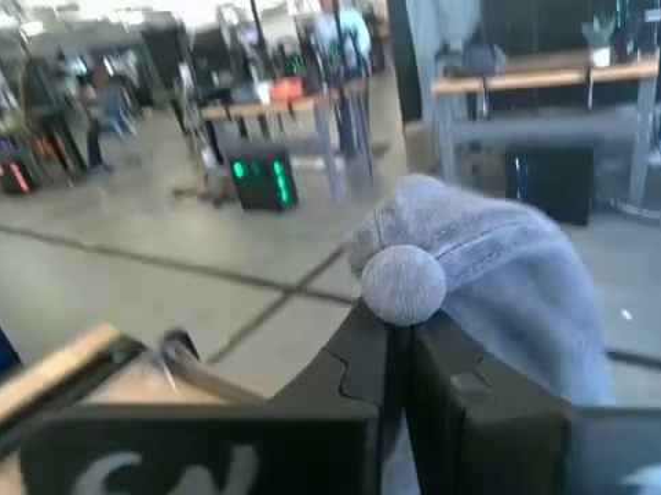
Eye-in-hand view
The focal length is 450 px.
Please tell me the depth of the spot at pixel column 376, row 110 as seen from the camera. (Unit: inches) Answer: 205.4 inches
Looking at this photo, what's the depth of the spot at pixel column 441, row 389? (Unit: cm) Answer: 7.0 centimeters
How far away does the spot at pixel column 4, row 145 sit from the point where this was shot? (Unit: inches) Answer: 207.1 inches
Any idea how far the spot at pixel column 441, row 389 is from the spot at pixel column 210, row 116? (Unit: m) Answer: 4.354 meters
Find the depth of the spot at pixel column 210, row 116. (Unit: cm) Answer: 410.3 centimeters
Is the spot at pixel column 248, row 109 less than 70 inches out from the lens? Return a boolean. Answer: false
